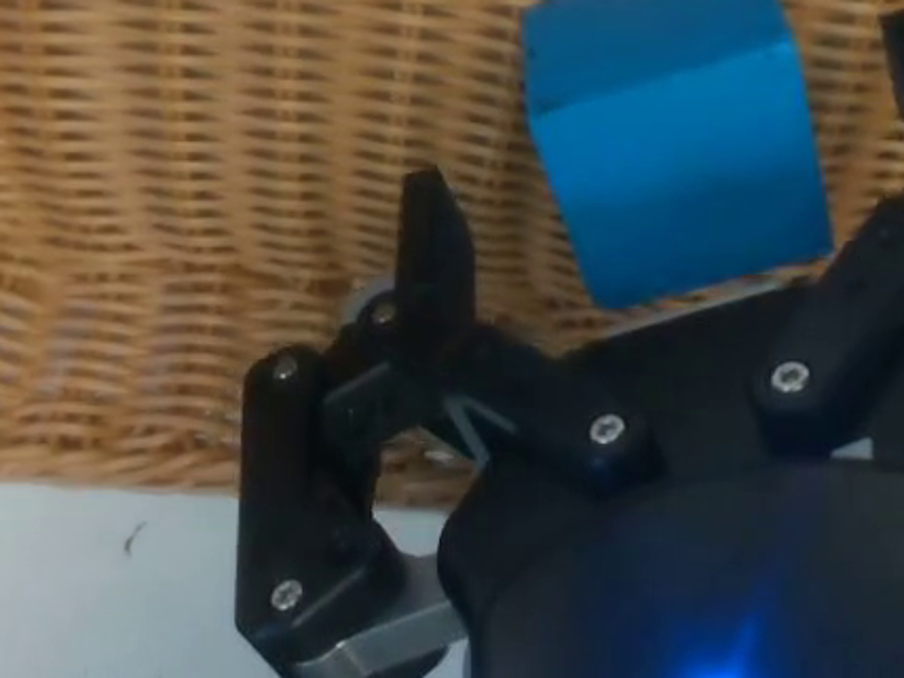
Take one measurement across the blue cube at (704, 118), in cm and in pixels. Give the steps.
Real size: about 4.9 cm
Endpoints: (543, 160), (805, 92)
Apparent size = sqrt((805 - 543)^2 + (160 - 92)^2) = 271 px
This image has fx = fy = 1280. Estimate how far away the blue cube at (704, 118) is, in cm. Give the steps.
Depth = focal length * real size / apparent size = 1280 * 4.9 / 271 = 23.1 cm
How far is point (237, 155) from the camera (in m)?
0.302
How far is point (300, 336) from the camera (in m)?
0.318
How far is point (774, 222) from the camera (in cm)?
24.7
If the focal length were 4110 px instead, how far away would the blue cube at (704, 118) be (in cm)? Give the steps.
Depth = focal length * real size / apparent size = 4110 * 4.9 / 271 = 74.3 cm
